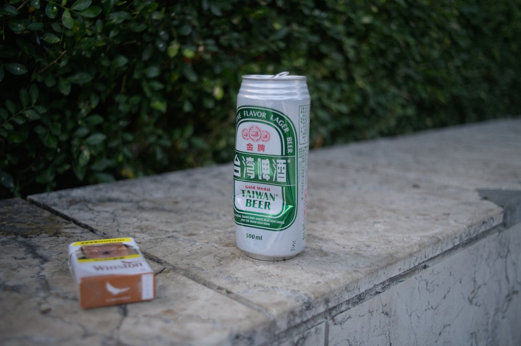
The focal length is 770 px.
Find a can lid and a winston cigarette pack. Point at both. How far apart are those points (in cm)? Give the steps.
Can lid: at (274, 77), depth ~ 68.8 cm
Winston cigarette pack: at (110, 272), depth ~ 63.5 cm
Gap across the image ~ 21.5 cm
Depth gap = 68.8 - 63.5 = 5.3 cm
Total distance = sqrt(gap across the image**2 + depth gap**2) = sqrt(21.5**2 + 5.3**2) = 22.1 cm
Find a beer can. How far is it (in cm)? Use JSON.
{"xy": [272, 166], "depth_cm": 70.0}
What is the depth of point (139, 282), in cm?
64.3
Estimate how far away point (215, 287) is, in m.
0.689
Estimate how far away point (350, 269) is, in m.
0.728
